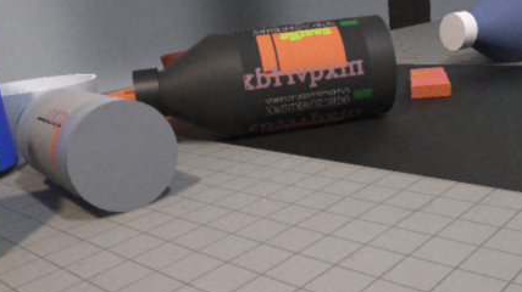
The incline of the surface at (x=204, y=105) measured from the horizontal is 79 degrees.
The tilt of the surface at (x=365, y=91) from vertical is 20 degrees.
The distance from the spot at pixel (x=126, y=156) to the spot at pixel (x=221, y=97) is 3.4 in.
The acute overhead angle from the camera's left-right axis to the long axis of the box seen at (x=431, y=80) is 76 degrees.
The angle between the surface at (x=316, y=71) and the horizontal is 79 degrees.
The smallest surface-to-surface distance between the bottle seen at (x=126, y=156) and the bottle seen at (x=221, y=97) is 0.8 in.
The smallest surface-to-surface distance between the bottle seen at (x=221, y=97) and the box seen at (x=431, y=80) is 1.2 in.
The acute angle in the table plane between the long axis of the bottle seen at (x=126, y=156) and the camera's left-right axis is 54 degrees.
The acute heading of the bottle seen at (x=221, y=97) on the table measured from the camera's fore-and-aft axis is 84 degrees.
